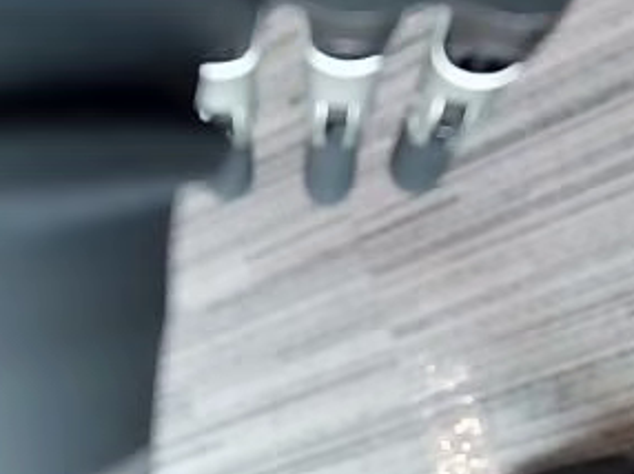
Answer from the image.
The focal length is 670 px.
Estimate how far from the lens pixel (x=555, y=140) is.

0.649 meters

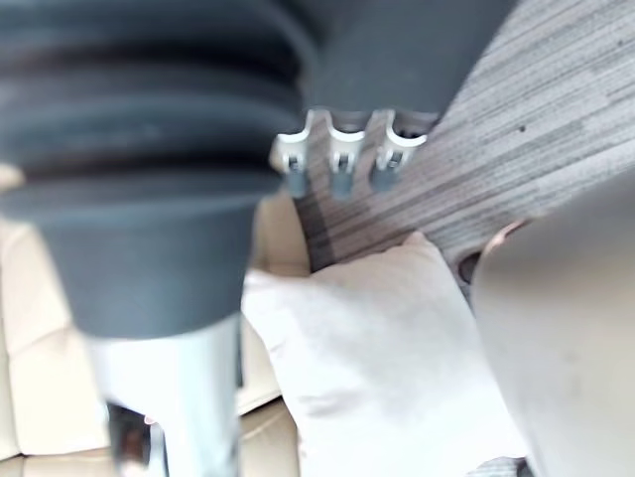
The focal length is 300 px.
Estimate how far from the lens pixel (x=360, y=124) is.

0.124 meters

